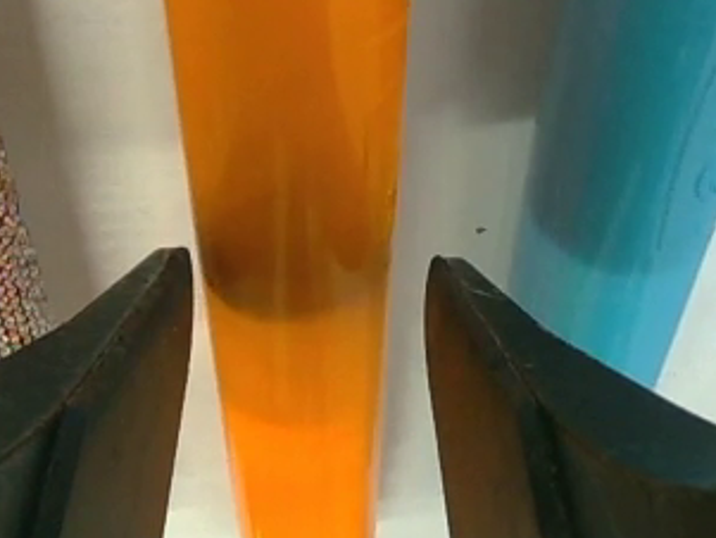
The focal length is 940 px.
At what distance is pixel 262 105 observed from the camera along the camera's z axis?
0.391 feet

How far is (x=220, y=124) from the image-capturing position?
12.3 centimetres

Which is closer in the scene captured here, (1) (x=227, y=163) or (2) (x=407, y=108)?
(1) (x=227, y=163)

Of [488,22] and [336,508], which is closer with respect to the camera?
[488,22]

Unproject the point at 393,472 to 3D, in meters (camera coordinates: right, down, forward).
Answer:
(0.009, 0.050, 0.240)

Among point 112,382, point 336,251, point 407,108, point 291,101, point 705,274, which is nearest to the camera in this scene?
point 112,382

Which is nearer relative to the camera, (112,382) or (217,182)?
(112,382)

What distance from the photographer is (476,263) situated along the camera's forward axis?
0.197 meters

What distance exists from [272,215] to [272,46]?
27mm

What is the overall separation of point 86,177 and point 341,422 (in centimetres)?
6.3

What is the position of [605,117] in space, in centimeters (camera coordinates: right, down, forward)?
(3.6, -2.2, 13.5)

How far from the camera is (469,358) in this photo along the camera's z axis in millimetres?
108

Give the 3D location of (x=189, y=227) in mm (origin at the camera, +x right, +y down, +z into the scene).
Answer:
(-32, -8, 177)

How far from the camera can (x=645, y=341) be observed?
165mm

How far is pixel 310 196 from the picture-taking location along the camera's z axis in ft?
0.428

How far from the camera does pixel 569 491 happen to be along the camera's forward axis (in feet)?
0.231

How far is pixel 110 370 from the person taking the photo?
9.6 centimetres

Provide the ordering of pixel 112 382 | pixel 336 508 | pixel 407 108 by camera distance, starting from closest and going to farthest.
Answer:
pixel 112 382 → pixel 407 108 → pixel 336 508

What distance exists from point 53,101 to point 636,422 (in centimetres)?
11.1

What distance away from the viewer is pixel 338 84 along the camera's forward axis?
4.72 inches

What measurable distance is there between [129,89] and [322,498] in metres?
0.085

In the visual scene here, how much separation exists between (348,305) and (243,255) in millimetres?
20

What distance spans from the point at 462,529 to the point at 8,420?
59 millimetres
